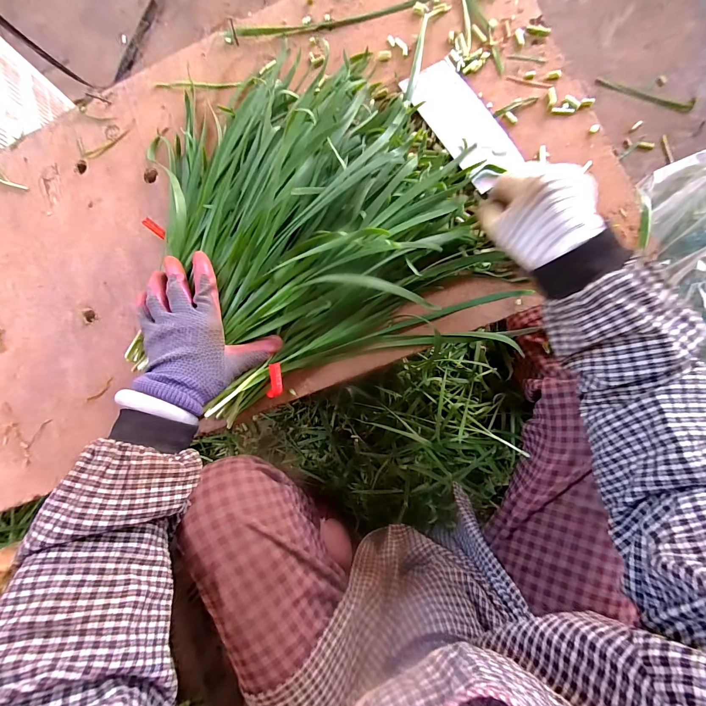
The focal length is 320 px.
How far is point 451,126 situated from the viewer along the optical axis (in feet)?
1.23

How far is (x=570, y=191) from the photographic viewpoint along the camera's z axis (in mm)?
262

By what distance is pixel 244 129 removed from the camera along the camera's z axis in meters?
0.37

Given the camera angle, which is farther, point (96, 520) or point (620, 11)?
point (620, 11)

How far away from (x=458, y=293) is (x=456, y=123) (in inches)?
7.99

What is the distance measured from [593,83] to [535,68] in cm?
60.7

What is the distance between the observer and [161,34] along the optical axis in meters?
0.84

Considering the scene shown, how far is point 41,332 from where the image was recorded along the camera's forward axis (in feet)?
1.43

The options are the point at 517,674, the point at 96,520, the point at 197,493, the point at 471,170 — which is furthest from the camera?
the point at 471,170

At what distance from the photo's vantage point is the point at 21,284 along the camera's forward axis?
448 millimetres

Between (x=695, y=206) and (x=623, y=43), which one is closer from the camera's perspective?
(x=695, y=206)

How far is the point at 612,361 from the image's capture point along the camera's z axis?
0.27 meters

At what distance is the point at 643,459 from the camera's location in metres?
0.26

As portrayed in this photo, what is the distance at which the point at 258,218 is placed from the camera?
13.38 inches

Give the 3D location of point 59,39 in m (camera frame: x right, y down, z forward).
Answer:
(-0.823, -0.877, 0.886)

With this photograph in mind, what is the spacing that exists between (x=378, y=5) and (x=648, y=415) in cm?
57.0

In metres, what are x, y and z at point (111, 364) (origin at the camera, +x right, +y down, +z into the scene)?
(-0.320, 0.015, 0.419)

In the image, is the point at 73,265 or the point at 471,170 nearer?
the point at 471,170

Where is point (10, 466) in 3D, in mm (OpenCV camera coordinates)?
(-470, 156, 434)

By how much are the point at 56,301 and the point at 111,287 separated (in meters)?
0.09

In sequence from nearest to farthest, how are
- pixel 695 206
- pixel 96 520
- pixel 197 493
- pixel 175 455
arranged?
pixel 96 520 → pixel 175 455 → pixel 197 493 → pixel 695 206

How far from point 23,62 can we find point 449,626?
1290 millimetres

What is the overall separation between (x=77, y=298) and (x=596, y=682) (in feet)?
2.07
